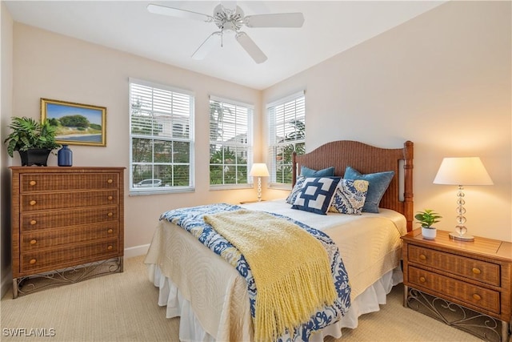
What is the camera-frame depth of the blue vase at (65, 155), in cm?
237.1
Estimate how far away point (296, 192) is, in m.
2.73
